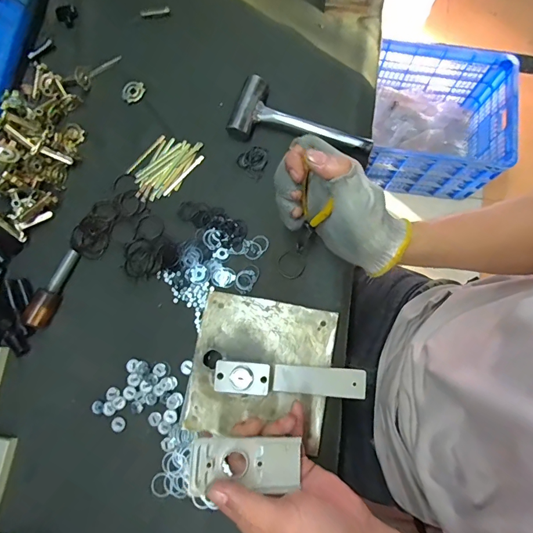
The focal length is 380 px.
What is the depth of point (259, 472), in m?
0.321
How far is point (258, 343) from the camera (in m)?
0.411
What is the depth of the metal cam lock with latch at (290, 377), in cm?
38.8
